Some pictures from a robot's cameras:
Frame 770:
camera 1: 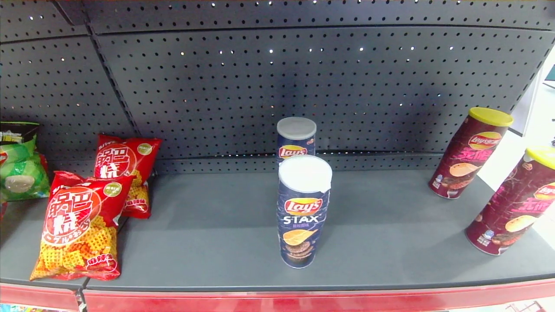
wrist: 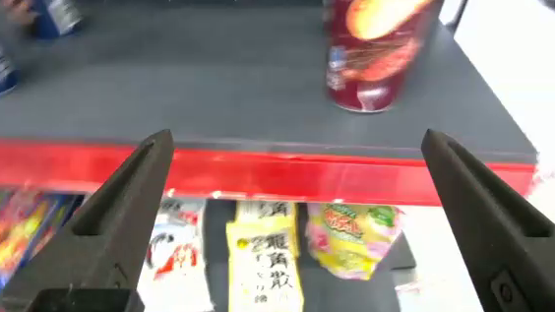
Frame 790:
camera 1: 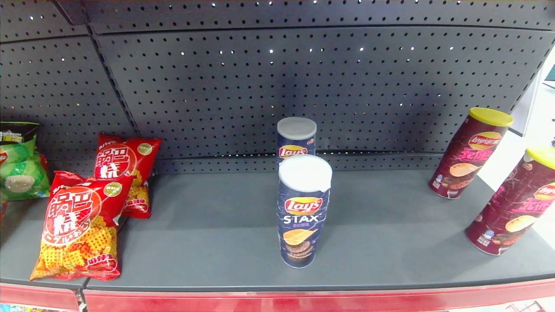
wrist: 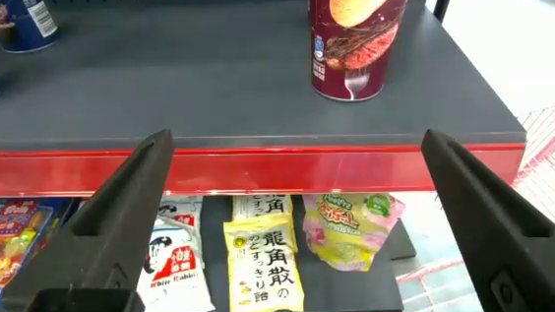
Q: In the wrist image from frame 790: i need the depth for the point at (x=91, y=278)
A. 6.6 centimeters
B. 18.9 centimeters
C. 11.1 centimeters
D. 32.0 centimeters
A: A
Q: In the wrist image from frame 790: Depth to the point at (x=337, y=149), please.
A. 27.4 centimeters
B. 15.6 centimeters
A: A
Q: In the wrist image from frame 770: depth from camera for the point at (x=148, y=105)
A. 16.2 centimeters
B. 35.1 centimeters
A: B
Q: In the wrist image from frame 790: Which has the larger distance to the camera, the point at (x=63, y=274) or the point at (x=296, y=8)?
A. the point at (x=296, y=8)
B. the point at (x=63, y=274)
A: A
